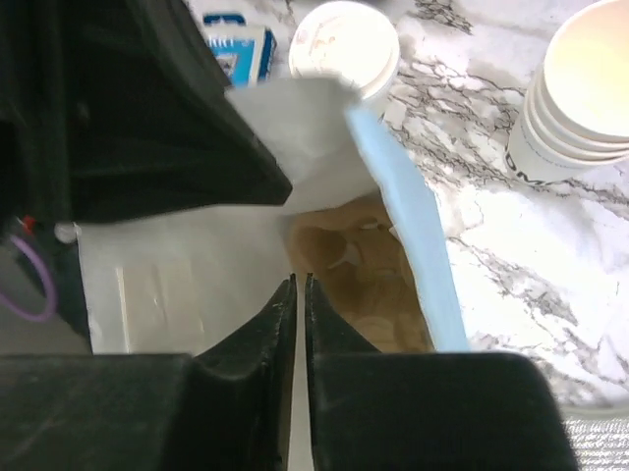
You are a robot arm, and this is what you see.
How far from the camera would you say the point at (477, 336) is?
14.3 inches
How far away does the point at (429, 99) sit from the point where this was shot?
15.8 inches
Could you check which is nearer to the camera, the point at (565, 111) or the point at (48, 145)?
the point at (48, 145)
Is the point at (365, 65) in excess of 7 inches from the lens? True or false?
true
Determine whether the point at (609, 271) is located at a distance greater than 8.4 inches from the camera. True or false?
true
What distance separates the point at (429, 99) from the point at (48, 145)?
14.9 inches
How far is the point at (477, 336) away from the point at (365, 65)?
10.3 inches
